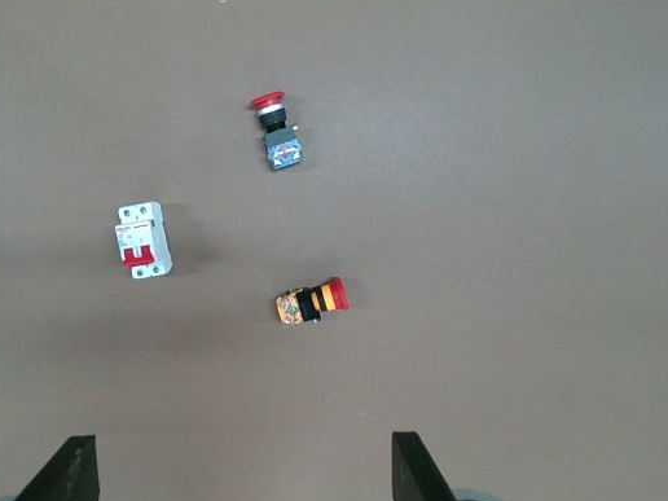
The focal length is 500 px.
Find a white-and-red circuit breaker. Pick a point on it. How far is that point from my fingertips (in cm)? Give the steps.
Where the fingertips would meet: pixel (244, 442), depth ≈ 16.4 cm
White-and-red circuit breaker: pixel (140, 232), depth ≈ 50.2 cm
Ahead = object depth - fingertip depth = 50.2 - 16.4 = 33.8 cm
Right of the fingertips ≈ -12.6 cm
Down from the fingertips ≈ -8.7 cm
Total distance = √(ahead² + right² + down²) = √(33.8² + (-12.6)² + (-8.7)²) = 37.1 cm
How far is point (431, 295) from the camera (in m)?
0.581
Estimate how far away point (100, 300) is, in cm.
57.9
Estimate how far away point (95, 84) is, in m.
0.542
